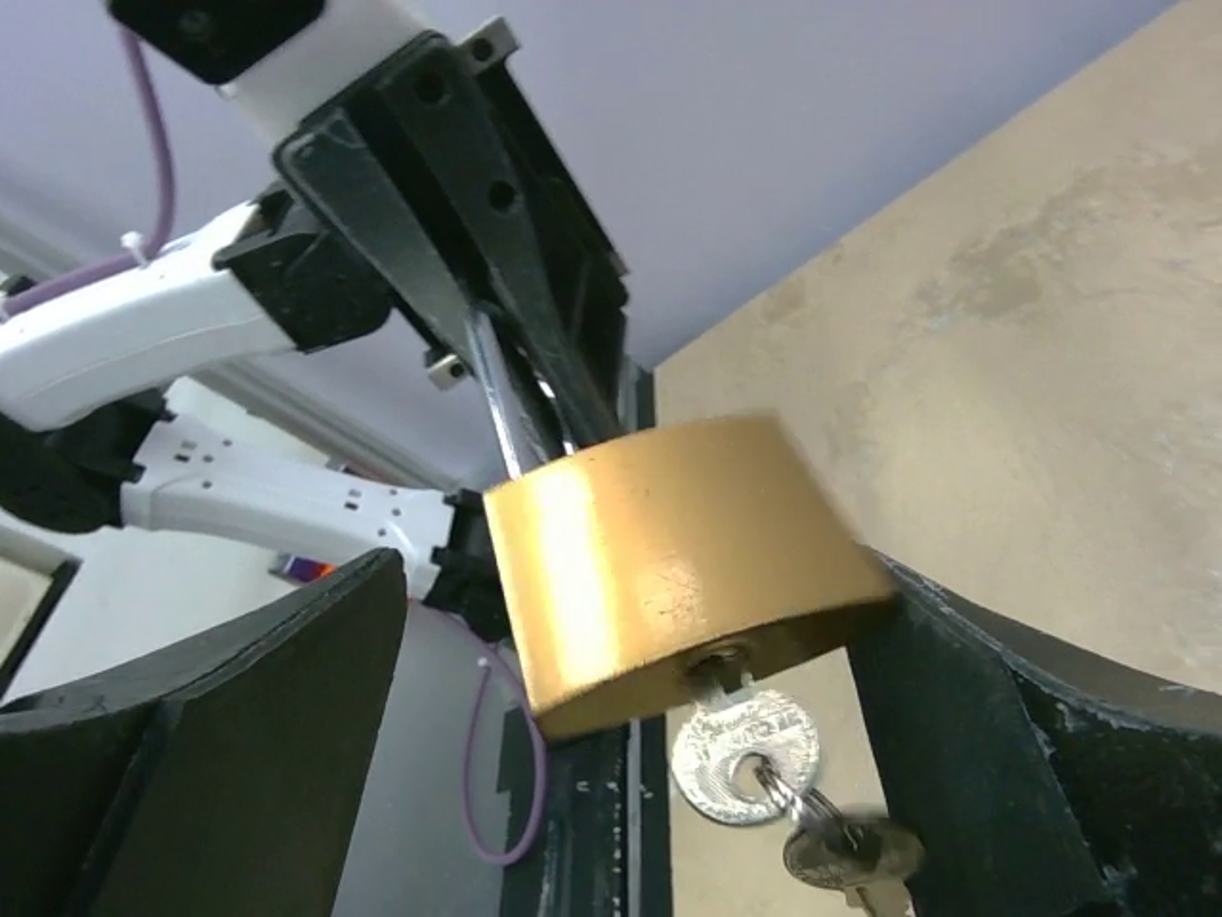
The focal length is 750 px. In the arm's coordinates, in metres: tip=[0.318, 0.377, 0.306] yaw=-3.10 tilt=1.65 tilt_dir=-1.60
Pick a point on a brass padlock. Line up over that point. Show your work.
Brass padlock: at (669, 549)
Going straight down, the gripper lands at: (619, 560)
Error right in the image ~ 0.025 m
Error up in the image ~ -0.021 m
Image right, in the arm's axes = (cos(yaw), sin(yaw)) = (cos(-3.10), sin(-3.10)) = (-0.999, -0.042)
Image up, in the arm's axes = (-sin(yaw), cos(yaw)) = (0.042, -0.999)
Move = error right * image right + error up * image up = 0.025 * (-0.999, -0.042) + (-0.021) * (0.042, -0.999) = (-0.026, 0.020) m
Target = tip + move = (0.318, 0.377) + (-0.026, 0.020) = (0.292, 0.397) m
Length of the move = sqrt((-0.026)**2 + 0.020**2) = 0.033 m
Lined up before moving (within 0.02 m)? 0.033 >= 0.02, so no
